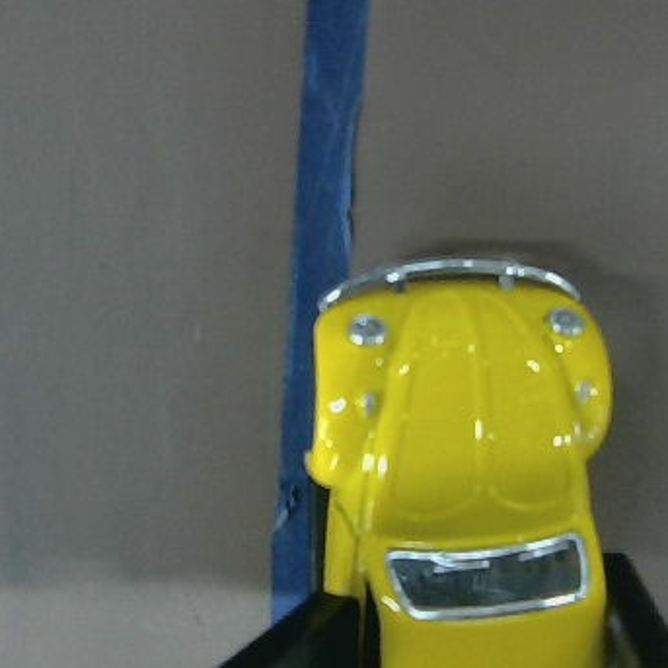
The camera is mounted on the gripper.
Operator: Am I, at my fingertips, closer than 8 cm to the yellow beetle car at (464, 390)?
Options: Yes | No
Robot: Yes
